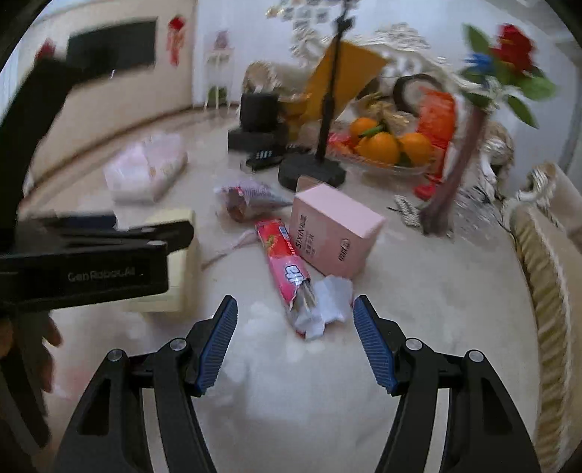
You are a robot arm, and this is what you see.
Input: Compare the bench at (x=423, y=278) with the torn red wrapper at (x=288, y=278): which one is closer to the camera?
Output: The torn red wrapper
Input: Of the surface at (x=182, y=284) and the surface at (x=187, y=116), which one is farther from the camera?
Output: The surface at (x=187, y=116)
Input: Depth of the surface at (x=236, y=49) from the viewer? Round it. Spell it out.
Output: Two hundred thirty-one centimetres
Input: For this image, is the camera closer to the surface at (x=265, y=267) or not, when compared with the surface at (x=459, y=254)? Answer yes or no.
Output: Yes
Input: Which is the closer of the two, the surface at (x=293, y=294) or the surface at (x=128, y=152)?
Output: The surface at (x=293, y=294)
